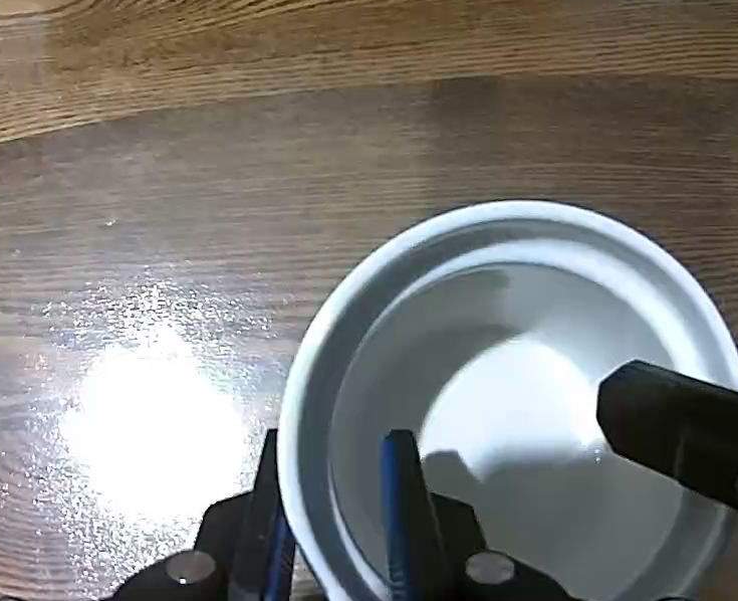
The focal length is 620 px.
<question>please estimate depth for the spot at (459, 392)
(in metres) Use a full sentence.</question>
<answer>Measured from the camera, the spot at (459, 392) is 0.138 metres away.</answer>
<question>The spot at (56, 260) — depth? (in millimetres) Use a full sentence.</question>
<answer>The camera sees the spot at (56, 260) at a depth of 175 millimetres.</answer>
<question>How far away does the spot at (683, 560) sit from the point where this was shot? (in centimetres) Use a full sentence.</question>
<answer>The distance from the camera to the spot at (683, 560) is 10.0 centimetres.</answer>
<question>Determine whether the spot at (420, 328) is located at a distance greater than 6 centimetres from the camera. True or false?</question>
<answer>true</answer>
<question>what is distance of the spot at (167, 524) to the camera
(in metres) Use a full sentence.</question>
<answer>Looking through the camera, the spot at (167, 524) is about 0.152 metres away.</answer>
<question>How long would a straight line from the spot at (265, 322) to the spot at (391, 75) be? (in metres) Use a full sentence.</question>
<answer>The real-world distance between the spot at (265, 322) and the spot at (391, 75) is approximately 0.091 metres.</answer>
